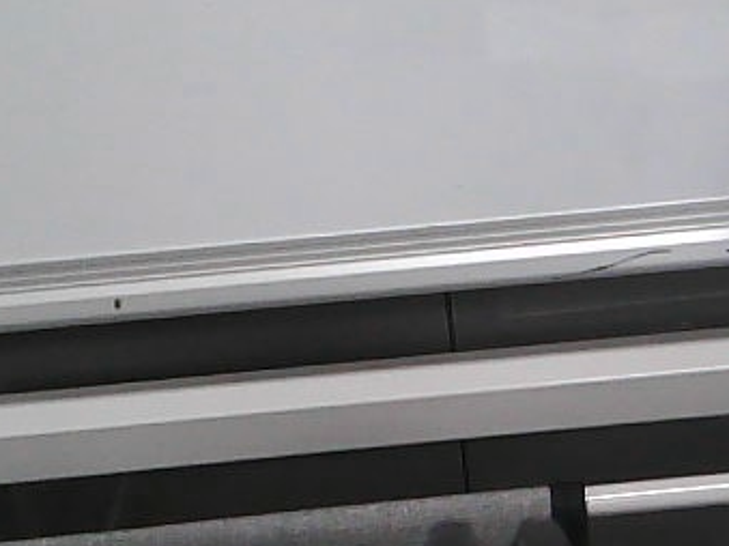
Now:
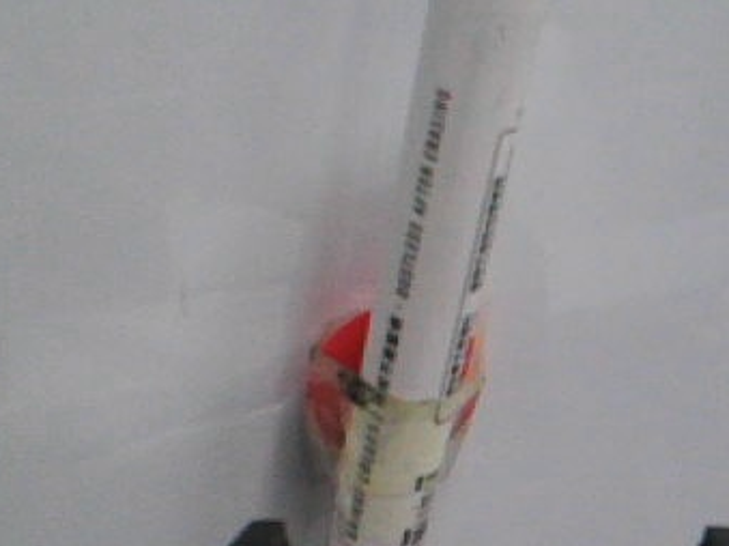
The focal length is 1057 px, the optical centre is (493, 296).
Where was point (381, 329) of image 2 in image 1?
out of view
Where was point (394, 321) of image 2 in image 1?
out of view
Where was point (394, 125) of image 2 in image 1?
out of view
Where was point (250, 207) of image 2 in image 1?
out of view
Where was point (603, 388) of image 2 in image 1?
out of view
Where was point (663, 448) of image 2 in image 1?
out of view
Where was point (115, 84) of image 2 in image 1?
out of view
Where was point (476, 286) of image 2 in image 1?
out of view
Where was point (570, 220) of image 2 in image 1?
out of view
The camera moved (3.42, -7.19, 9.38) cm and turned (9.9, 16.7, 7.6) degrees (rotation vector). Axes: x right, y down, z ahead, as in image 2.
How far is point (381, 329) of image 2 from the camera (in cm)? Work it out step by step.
Match in image 1: out of view, so can't triangulate
Depth ≈ 15.5 cm
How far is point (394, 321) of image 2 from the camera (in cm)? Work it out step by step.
Match in image 1: out of view, so can't triangulate
Depth ≈ 15.3 cm
